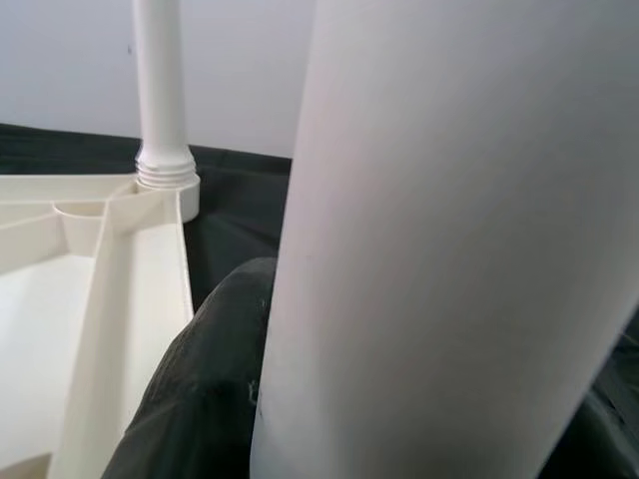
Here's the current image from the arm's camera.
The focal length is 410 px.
Prompt: Looking at this photo, is pixel (569, 100) or pixel (261, 314) farther from where the picture was taken?
Response: pixel (261, 314)

Prompt: Looking at this photo, is pixel (352, 290) or pixel (62, 257) farther from where the picture was taken?
Response: pixel (62, 257)

Prompt: Compute the depth of pixel (337, 152) in camera coordinates.
Response: 2.1 in

Prompt: Depth of pixel (499, 110) from the viewer?
Response: 1.8 in

Prompt: what depth is pixel (521, 135) at
Response: 1.8 in

Prompt: dist pixel (352, 290) to pixel (499, 110)?
Response: 1.1 in

Prompt: Estimate the distance that separates pixel (337, 152) and pixel (569, 100).
Response: 1.1 in

